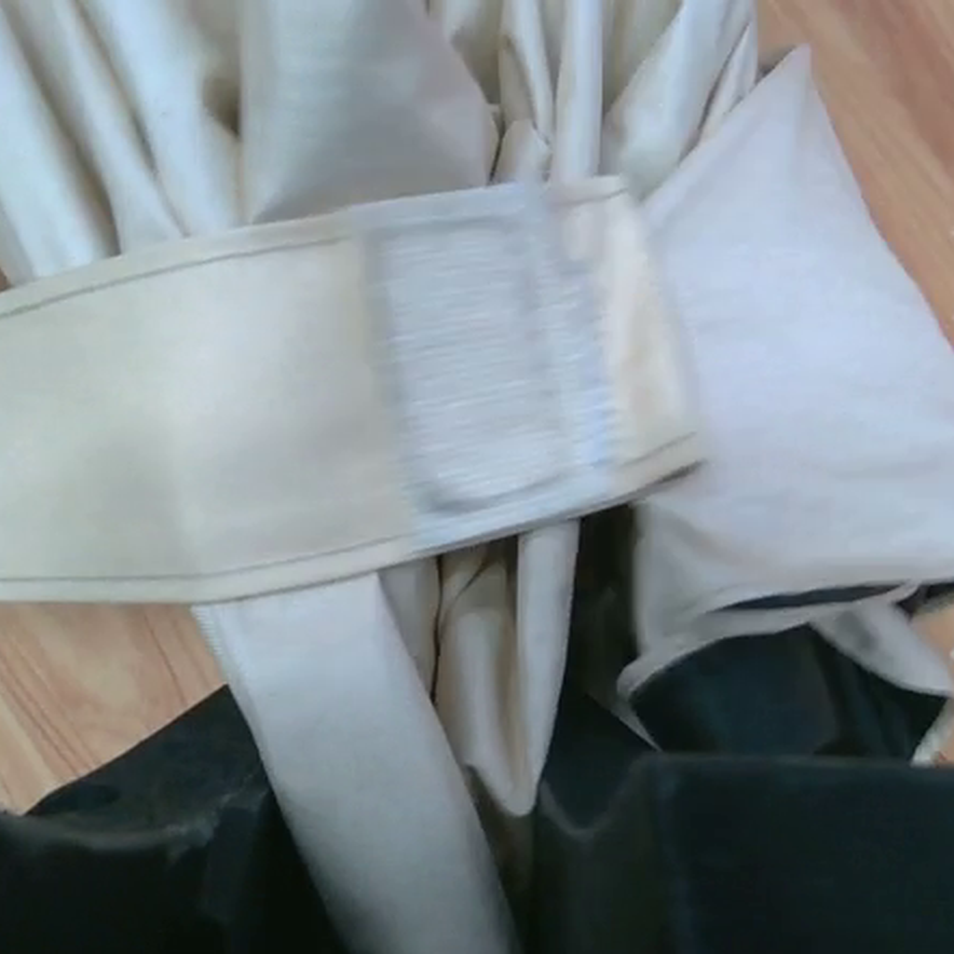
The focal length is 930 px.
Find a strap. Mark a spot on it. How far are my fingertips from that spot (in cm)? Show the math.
Where the fingertips would meet: pixel (426, 625), depth ≈ 14.9 cm
Strap: pixel (285, 404), depth ≈ 7.7 cm
Forward = object depth − fingertip depth = 7.7 − 14.9 = -7.2 cm
Right of the fingertips ≈ -0.9 cm
Down from the fingertips ≈ -2.7 cm
Distance = √(forward² + right² + down²) = √((-7.2)² + (-0.9)² + (-2.7)²) = 7.7 cm
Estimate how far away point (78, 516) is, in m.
0.088
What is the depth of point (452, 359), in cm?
7.9
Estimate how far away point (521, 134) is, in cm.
9.4
